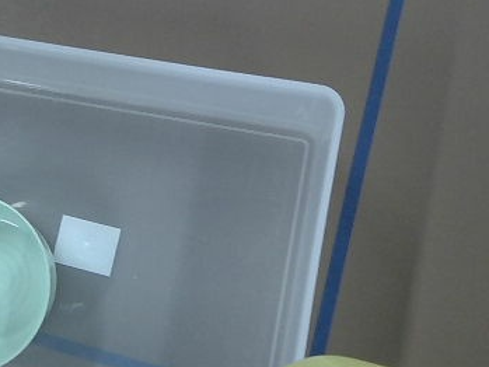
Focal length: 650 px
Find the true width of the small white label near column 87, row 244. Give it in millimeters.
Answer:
Best guess: 44 mm.
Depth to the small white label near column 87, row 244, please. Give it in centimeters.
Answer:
About 47 cm from the camera.
